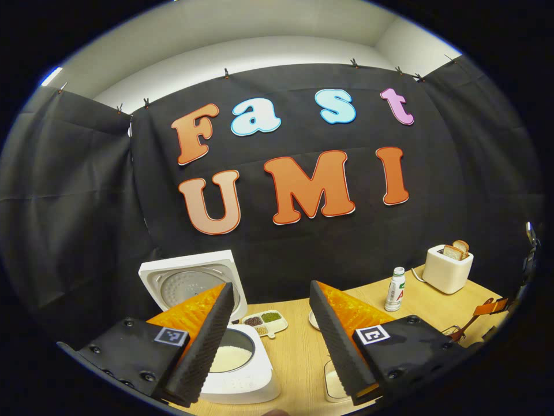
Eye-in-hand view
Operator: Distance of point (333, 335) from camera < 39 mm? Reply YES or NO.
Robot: NO.
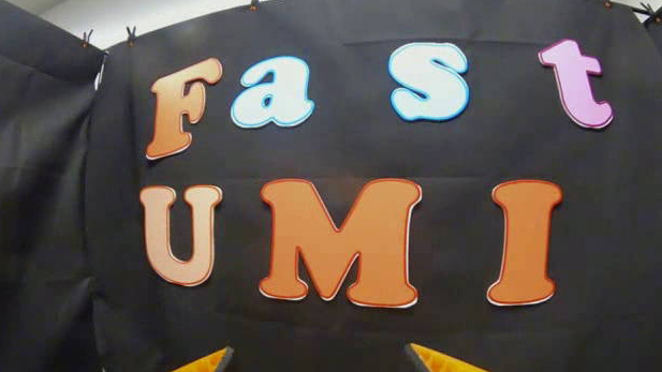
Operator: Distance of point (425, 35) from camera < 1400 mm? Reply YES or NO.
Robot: YES.
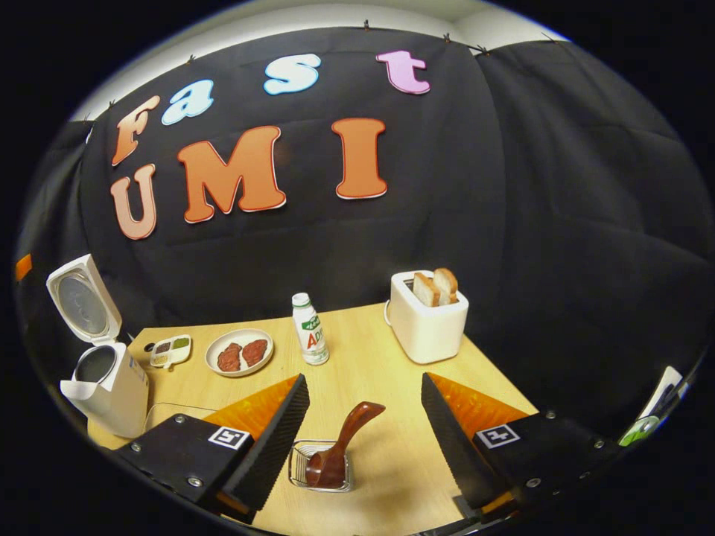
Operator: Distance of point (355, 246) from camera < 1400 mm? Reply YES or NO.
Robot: YES.
